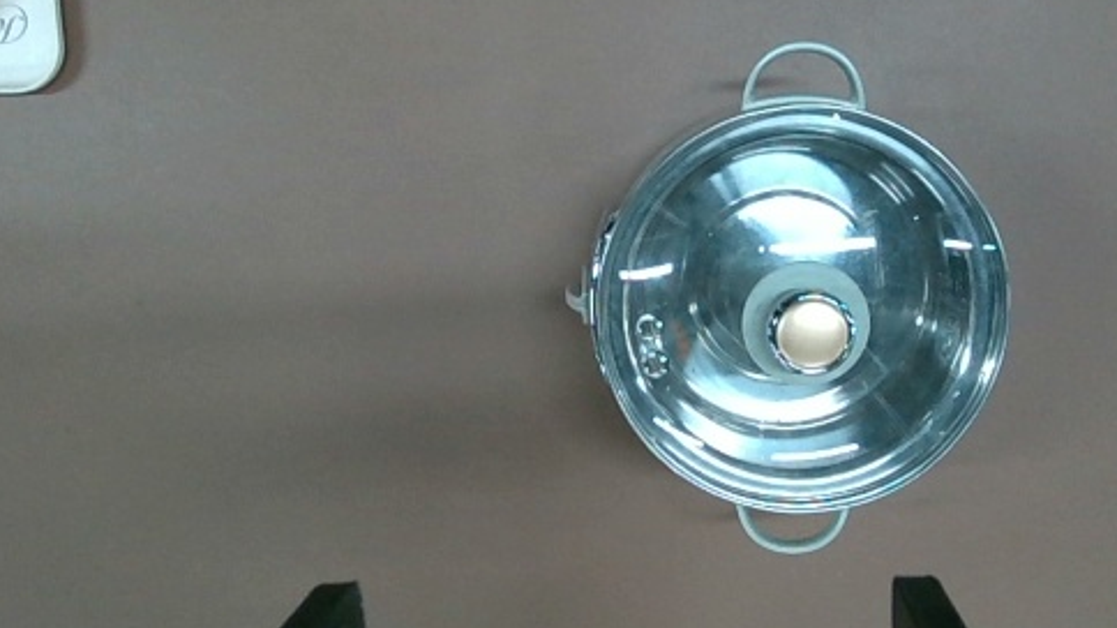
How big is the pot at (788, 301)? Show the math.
Real size ~ 24.2 cm
Edges: (652, 452), (947, 163)
Size in pixels = sqrt((947 - 652)**2 + (452 - 163)**2) = 413 px
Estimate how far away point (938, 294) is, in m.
0.552
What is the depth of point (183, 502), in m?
0.674
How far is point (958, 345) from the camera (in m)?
0.536
